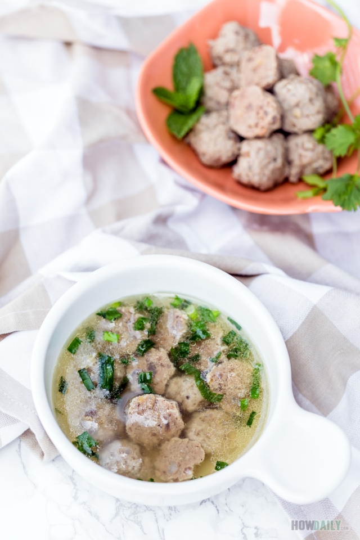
whats closer to the camera the pile of meatballs or the chopped green onion at (201, 383)
chopped green onion
How wide should I open the fingers to get around the bowl handle (metres)?
0.049
Width of the pile of meatballs please. [metres]
0.103
